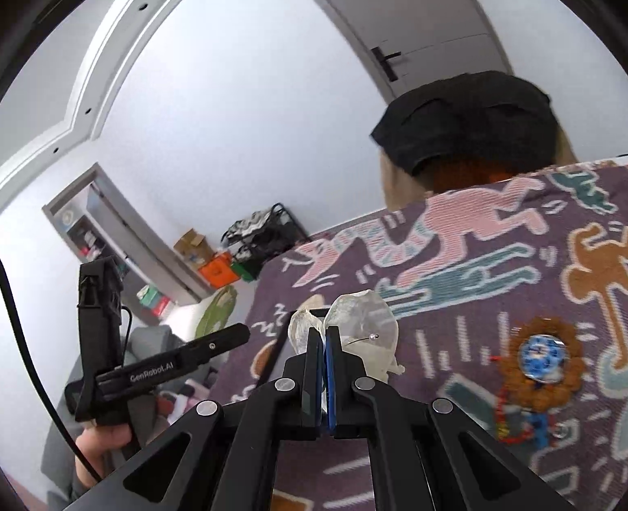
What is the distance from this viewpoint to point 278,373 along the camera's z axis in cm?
26.6

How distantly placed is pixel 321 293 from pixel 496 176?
510 mm

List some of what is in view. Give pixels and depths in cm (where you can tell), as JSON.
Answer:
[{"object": "blue pendant", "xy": [540, 365]}, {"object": "sheer pale pouch", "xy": [359, 316], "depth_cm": 15.3}]

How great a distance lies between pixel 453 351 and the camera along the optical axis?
0.21 meters

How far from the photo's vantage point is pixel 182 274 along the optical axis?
2606 millimetres

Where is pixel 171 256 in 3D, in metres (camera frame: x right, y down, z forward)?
(-1.605, -0.007, 2.491)

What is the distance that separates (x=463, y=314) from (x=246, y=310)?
77.61 inches

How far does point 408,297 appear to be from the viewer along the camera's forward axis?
0.30 metres

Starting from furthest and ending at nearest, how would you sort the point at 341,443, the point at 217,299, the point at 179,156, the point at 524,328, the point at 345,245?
1. the point at 217,299
2. the point at 179,156
3. the point at 345,245
4. the point at 341,443
5. the point at 524,328

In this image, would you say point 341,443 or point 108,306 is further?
point 341,443

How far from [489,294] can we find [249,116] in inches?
68.83

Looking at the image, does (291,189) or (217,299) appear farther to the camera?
(217,299)

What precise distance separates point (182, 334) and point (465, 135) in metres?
2.96

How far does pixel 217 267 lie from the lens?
2.49m

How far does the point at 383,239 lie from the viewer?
0.41 meters

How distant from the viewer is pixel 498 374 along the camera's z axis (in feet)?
0.54

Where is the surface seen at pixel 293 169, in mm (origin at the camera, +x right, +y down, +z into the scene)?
(-146, -620, 1735)

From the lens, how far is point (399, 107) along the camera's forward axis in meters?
0.52
